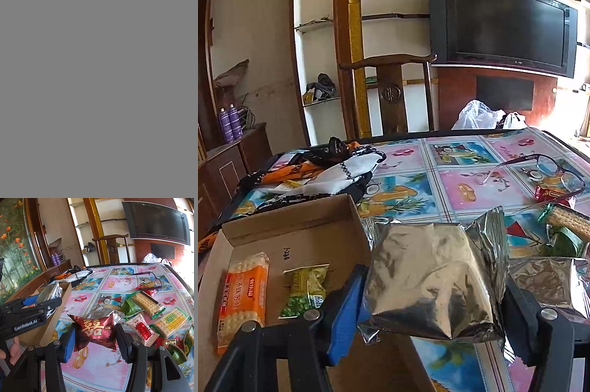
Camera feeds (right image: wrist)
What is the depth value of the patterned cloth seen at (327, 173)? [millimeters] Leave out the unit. 375
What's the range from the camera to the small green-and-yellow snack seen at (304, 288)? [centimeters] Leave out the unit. 19
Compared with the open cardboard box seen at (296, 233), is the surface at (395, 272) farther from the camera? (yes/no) no
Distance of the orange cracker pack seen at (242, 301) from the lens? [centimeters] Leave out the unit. 18
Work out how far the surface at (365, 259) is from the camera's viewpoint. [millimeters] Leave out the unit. 243
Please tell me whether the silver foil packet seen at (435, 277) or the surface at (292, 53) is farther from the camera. surface at (292, 53)
